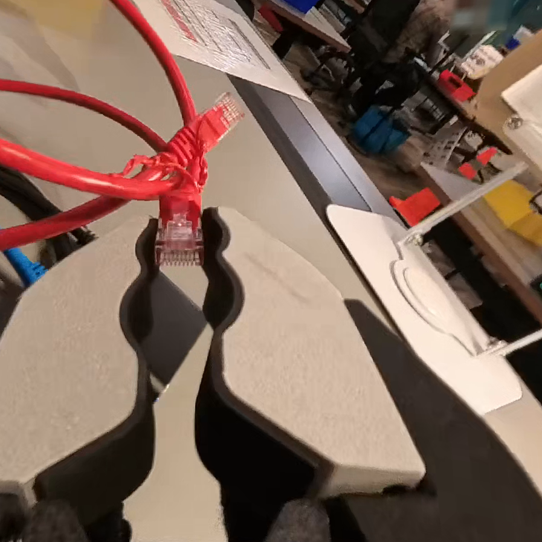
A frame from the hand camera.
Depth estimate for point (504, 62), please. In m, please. 0.535 meters
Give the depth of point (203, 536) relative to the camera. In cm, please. 20.6 centimeters
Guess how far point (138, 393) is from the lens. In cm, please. 7.4 centimeters
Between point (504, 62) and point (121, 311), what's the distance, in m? 0.559 meters
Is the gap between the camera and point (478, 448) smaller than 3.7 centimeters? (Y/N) N
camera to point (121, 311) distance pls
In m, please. 0.088 meters
